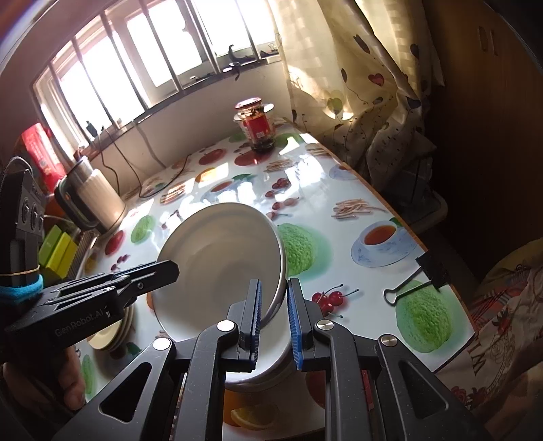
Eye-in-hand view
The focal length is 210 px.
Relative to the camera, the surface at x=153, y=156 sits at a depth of 66 cm.
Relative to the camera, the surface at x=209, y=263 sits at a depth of 17 cm.
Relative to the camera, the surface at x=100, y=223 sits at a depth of 46 cm.
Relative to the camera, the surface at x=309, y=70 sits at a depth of 45 cm.
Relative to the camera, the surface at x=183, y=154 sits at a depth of 69 cm.
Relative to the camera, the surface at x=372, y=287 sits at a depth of 22 cm.
